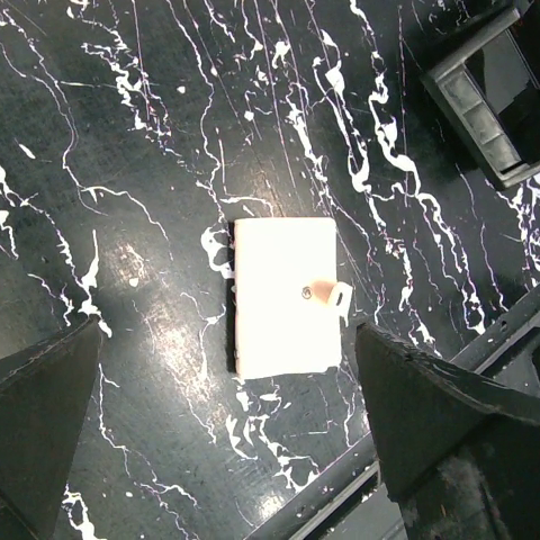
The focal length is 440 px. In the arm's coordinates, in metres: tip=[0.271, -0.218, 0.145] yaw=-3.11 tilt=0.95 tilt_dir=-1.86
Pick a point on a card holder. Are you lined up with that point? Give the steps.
Card holder: at (288, 295)
Where the gripper would land if it went straight down: (140, 307)
Error right in the image ≈ 0.095 m
Error up in the image ≈ 0.007 m
Image right, in the arm's axes = (cos(yaw), sin(yaw)) = (cos(-3.11), sin(-3.11)) = (-1.000, -0.032)
Image up, in the arm's axes = (-sin(yaw), cos(yaw)) = (0.032, -1.000)
Move = error right × image right + error up × image up = 0.095 × (-1.000, -0.032) + 0.007 × (0.032, -1.000) = (-0.095, -0.010) m
Target = tip + move = (0.271, -0.218) + (-0.095, -0.010) = (0.176, -0.228) m
Distance to move = √((-0.095)² + (-0.010)²) = 0.096 m
Lined up (within 0.02 m)? 0.096 ≥ 0.02, so no
